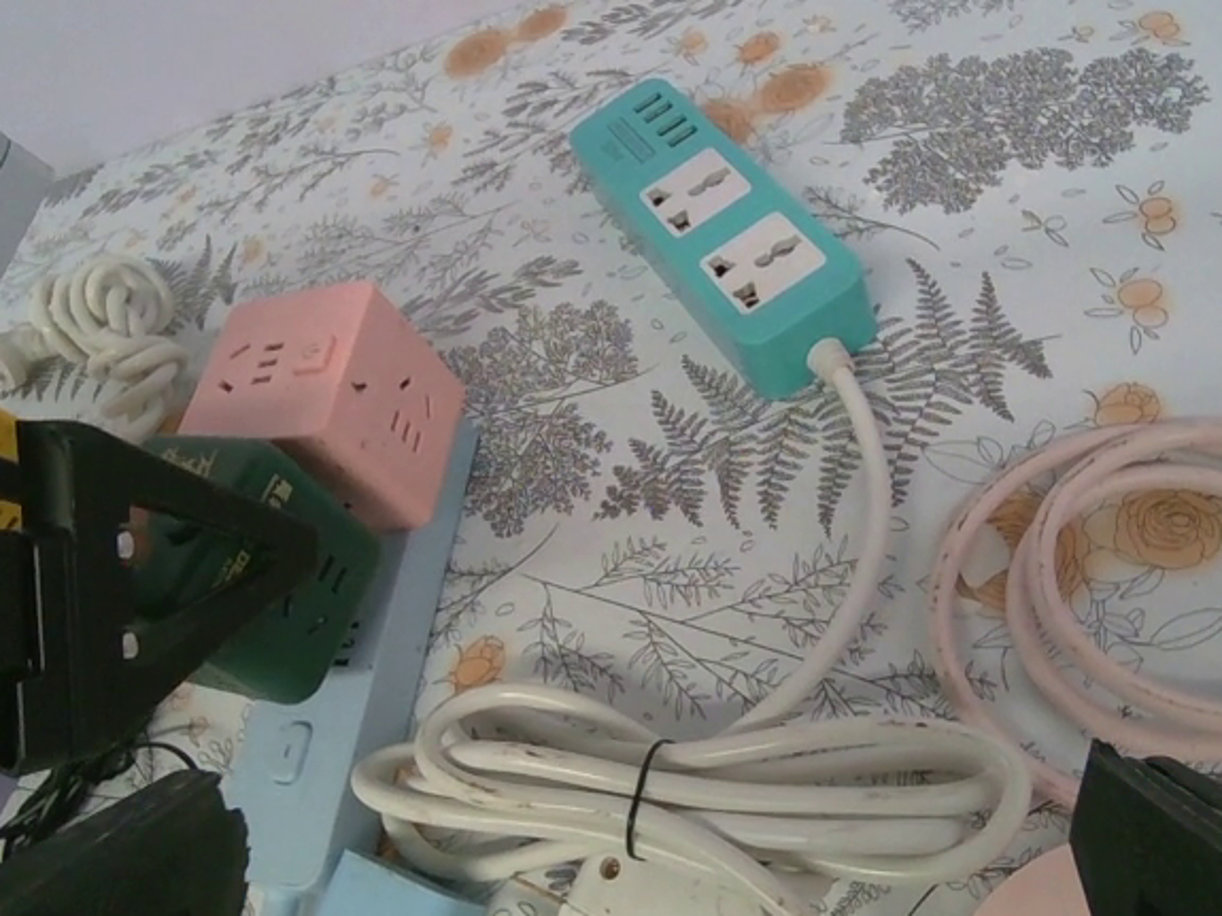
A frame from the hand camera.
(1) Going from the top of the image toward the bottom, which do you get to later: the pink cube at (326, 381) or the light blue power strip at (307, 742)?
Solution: The light blue power strip.
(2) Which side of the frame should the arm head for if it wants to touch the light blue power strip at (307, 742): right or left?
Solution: Left.
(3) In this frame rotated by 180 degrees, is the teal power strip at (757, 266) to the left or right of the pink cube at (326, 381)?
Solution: Left.
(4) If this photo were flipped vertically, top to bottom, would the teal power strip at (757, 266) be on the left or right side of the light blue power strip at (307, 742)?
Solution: Right.
